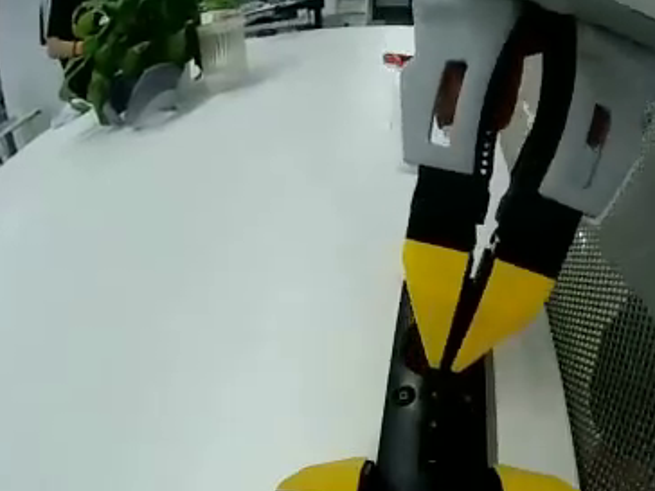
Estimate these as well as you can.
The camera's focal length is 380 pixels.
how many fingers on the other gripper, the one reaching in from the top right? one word Two
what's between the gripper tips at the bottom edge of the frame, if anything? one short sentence A long black object with small round details on it, possibly a remote, is between the tips.
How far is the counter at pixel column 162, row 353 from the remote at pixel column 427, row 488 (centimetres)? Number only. 15.0
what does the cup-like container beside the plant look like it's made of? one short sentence It looks like clear or translucent plastic.
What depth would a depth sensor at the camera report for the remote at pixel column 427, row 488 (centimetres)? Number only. 9.4
